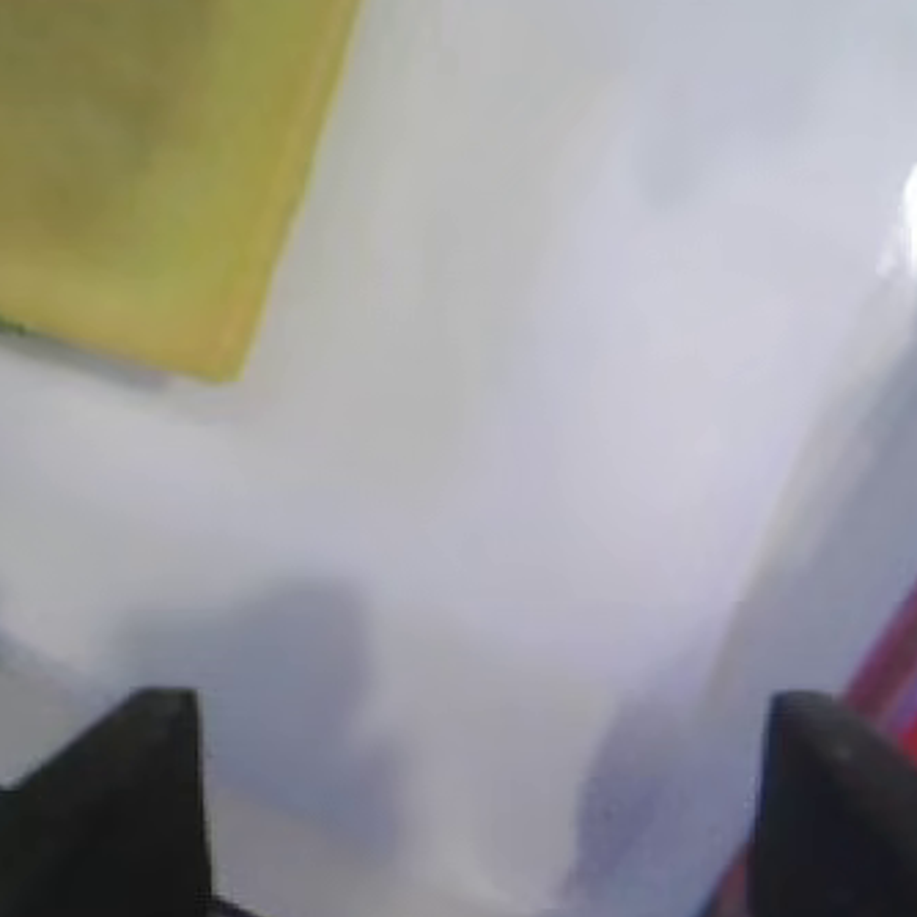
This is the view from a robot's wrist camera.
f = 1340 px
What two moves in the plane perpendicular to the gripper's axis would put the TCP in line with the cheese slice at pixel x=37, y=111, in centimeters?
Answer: It's 5.7 centimeters left and 5.3 centimeters up.
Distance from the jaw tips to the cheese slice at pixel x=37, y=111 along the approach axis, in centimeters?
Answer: 7.6 centimeters from the fingertips.
